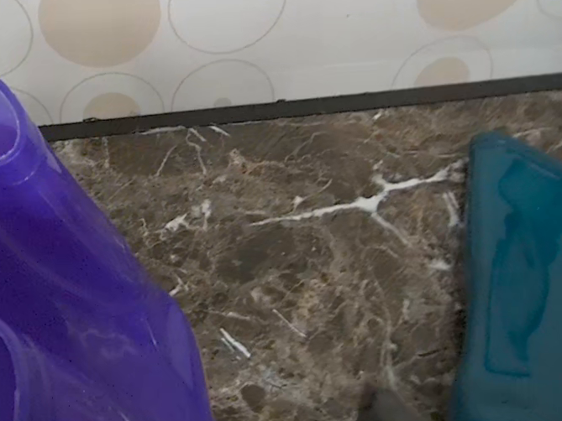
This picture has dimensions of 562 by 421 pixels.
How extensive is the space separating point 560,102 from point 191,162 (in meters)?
0.354

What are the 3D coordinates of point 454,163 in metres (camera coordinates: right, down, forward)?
(0.144, -0.043, 0.540)

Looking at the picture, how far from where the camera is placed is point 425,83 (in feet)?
2.019

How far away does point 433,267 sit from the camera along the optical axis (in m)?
0.486

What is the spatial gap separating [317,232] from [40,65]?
0.277 meters

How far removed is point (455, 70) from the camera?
612 mm

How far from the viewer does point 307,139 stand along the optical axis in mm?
531

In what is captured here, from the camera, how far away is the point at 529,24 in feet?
1.923

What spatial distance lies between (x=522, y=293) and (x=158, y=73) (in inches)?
12.95

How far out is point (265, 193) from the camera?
0.495m

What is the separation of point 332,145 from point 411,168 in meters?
0.068

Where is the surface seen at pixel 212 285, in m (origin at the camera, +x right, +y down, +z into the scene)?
(-0.057, 0.051, 0.447)

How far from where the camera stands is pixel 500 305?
17.31 inches

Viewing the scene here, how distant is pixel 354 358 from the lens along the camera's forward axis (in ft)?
1.439

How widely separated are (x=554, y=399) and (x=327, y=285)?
5.77 inches

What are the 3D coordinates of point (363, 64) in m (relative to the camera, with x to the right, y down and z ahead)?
(0.076, -0.137, 0.574)

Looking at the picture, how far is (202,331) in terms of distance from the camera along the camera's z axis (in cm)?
42.9
